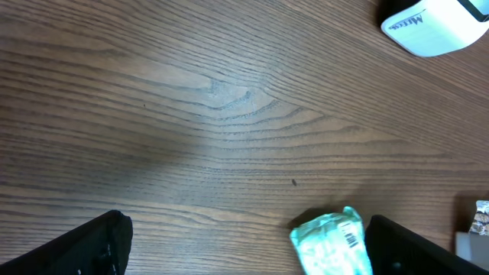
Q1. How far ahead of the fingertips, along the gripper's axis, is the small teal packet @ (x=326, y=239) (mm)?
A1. 118 mm along the approach axis.

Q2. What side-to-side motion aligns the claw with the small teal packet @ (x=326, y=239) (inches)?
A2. Around 3.4 in right.

